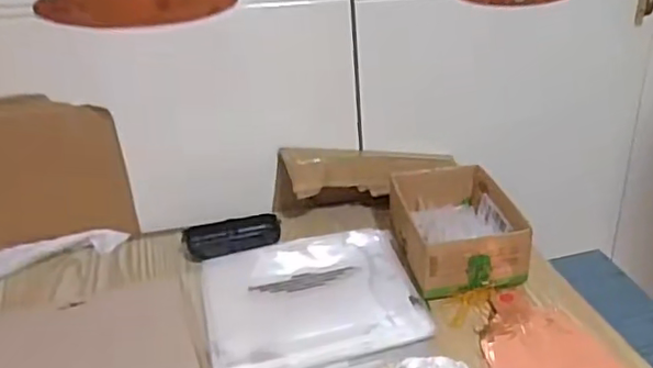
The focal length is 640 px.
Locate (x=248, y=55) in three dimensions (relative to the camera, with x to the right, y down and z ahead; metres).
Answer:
(-0.089, -0.157, 0.839)

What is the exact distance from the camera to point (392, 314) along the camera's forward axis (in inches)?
25.78

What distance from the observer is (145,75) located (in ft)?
2.650

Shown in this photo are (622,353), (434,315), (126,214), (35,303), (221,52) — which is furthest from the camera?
(126,214)

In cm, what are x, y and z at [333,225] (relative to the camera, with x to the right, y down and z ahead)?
(1.3, 5.8, 88.8)

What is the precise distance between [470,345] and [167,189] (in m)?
0.450

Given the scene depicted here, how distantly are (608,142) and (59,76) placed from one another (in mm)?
790

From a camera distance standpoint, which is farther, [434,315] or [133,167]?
[133,167]

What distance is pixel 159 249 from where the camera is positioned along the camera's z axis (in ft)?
2.723

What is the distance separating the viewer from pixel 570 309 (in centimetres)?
64.0

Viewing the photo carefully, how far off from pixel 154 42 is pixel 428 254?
15.80 inches

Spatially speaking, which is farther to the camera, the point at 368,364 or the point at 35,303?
the point at 35,303

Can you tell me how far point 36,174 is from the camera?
878mm

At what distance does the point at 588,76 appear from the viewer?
98.1 centimetres

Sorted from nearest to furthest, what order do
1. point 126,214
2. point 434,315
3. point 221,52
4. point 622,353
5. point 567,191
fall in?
1. point 622,353
2. point 434,315
3. point 221,52
4. point 126,214
5. point 567,191

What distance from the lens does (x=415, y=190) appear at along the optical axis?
32.53 inches

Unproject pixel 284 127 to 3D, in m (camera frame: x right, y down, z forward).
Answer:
(-0.049, -0.073, 0.887)

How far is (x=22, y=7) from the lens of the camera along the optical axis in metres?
0.762

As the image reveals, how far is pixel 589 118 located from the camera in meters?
1.004

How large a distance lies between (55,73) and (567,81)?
2.358 feet

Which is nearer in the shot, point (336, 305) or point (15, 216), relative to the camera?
point (336, 305)

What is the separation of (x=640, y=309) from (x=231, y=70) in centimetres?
57.0

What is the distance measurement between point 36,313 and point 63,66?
0.272 metres
